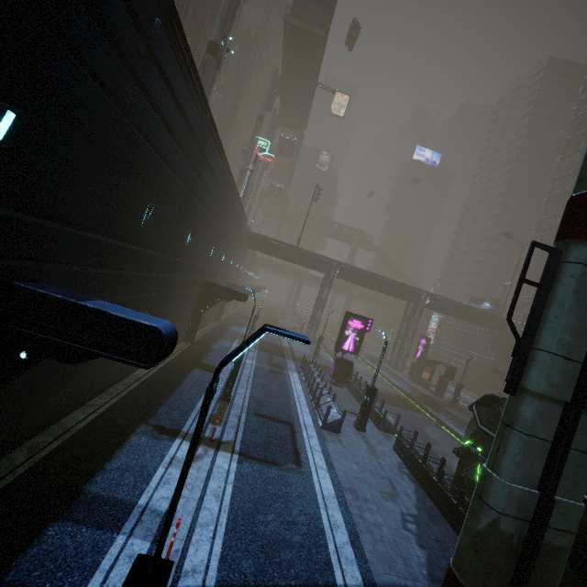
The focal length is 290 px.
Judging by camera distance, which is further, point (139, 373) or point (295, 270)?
point (295, 270)

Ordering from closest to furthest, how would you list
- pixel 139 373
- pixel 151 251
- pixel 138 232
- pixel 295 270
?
pixel 138 232, pixel 151 251, pixel 139 373, pixel 295 270

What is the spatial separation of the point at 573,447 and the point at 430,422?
73.0 ft

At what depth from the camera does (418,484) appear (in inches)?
492

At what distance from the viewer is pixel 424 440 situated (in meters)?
21.1

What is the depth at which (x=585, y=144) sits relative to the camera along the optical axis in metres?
52.9

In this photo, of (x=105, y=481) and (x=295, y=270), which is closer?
(x=105, y=481)

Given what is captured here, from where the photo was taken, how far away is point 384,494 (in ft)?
35.9

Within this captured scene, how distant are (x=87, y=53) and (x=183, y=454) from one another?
1072 centimetres

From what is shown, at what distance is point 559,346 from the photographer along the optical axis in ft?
20.6

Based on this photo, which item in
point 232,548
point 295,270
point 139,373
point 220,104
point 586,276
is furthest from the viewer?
point 295,270

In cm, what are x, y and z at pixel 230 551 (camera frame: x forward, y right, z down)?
(675, -145, 594)

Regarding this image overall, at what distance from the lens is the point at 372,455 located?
13.8 m

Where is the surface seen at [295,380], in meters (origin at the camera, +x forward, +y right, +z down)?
(21.78, 0.17, 6.43)

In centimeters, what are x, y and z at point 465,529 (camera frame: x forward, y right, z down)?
(675, 395, 543)

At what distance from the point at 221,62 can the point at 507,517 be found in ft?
102

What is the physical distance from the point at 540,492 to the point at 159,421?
37.2 ft

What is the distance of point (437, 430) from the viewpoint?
24.4 meters

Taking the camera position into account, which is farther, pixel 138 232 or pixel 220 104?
pixel 220 104

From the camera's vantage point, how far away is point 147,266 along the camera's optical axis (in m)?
11.8

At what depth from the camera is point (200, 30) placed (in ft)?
98.8

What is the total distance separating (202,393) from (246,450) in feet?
15.0

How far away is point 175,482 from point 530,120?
102276 mm
